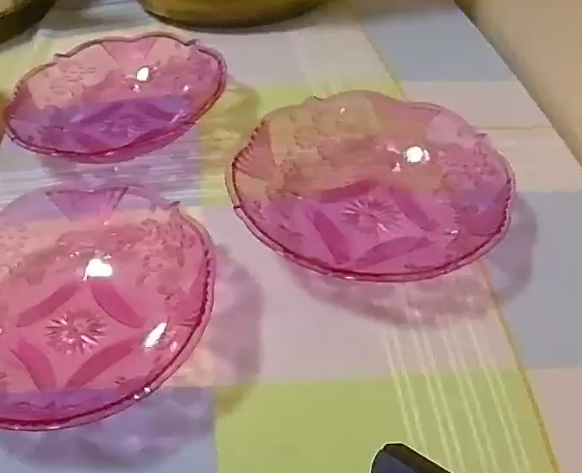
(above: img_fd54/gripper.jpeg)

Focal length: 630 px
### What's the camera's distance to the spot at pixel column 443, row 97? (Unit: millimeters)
541 millimetres

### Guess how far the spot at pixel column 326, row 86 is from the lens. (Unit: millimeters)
553 millimetres

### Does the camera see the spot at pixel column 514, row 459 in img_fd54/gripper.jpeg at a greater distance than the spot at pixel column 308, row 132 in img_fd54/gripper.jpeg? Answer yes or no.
no

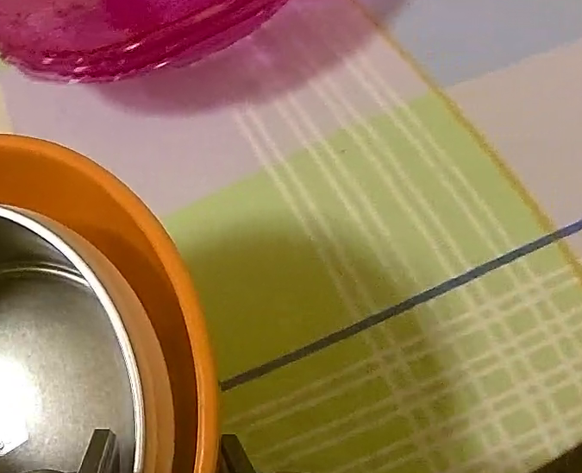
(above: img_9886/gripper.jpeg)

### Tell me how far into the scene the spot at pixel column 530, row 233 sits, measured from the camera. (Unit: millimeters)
218 millimetres

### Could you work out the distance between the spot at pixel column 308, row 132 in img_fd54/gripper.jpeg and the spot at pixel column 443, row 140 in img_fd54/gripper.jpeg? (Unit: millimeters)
97 millimetres

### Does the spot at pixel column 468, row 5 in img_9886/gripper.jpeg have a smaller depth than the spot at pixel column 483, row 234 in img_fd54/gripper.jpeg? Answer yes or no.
yes

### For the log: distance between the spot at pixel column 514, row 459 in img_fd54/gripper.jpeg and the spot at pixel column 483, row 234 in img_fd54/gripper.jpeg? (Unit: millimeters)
132 millimetres

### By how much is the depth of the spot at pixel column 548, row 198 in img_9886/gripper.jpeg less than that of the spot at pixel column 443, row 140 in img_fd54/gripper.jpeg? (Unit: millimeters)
229 millimetres

